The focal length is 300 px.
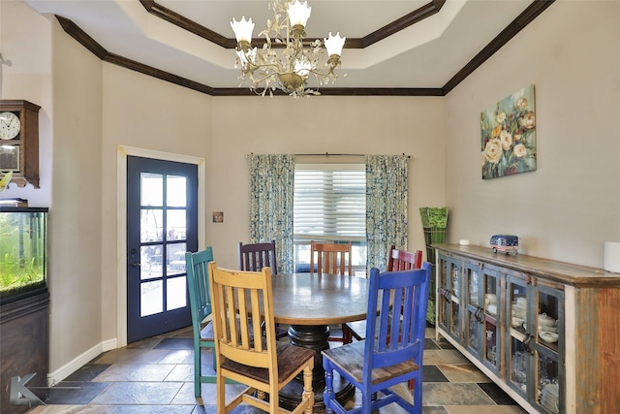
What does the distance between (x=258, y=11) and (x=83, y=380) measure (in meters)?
3.67

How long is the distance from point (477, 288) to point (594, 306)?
3.02ft

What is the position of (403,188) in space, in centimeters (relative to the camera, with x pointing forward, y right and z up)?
(395, 123, 24)

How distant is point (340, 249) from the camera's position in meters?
3.25

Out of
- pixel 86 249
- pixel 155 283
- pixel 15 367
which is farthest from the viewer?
pixel 155 283

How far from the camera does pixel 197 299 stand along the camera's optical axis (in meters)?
2.28

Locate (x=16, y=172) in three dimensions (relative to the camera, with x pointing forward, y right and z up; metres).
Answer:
(2.38, -2.31, 0.28)

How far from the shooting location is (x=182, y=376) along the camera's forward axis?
2.62 metres

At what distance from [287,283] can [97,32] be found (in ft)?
9.54

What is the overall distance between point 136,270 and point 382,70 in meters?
3.61

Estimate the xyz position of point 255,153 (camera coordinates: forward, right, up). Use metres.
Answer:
(4.09, -0.74, 0.72)

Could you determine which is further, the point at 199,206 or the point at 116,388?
the point at 199,206

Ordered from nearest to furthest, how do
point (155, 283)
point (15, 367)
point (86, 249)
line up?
point (15, 367) → point (86, 249) → point (155, 283)

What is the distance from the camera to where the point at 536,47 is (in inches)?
95.5

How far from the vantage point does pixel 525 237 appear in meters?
2.54

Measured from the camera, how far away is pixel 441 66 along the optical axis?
3.45 meters

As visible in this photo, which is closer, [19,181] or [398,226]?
[19,181]

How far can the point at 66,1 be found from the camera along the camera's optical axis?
2.37 metres

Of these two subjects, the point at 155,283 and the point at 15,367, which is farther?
the point at 155,283

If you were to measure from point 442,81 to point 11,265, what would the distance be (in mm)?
4628

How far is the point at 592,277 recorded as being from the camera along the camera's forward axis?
5.21 feet

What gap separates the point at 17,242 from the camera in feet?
7.02

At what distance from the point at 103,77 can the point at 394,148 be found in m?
3.50
